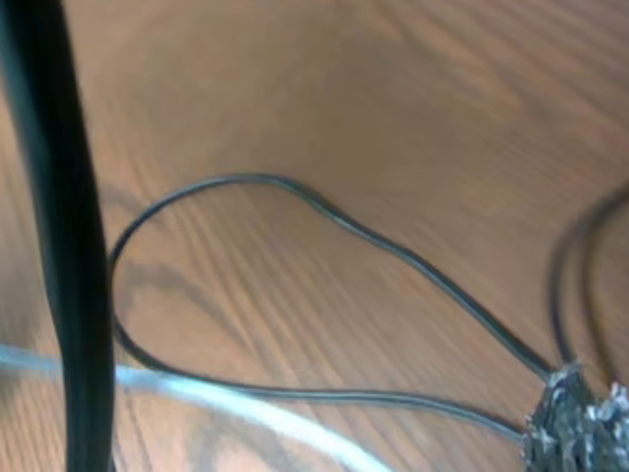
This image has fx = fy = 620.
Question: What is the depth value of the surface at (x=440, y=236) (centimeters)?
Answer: Approximately 30.7 centimeters

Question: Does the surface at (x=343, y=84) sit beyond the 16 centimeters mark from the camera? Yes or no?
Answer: Yes

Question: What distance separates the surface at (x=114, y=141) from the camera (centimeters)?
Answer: Approximately 43.8 centimeters

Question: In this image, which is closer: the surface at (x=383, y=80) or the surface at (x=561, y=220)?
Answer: The surface at (x=561, y=220)

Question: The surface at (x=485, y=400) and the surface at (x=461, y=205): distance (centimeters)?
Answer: Approximately 9.4 centimeters

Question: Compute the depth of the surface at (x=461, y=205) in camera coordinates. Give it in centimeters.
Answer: Approximately 31.1 centimeters

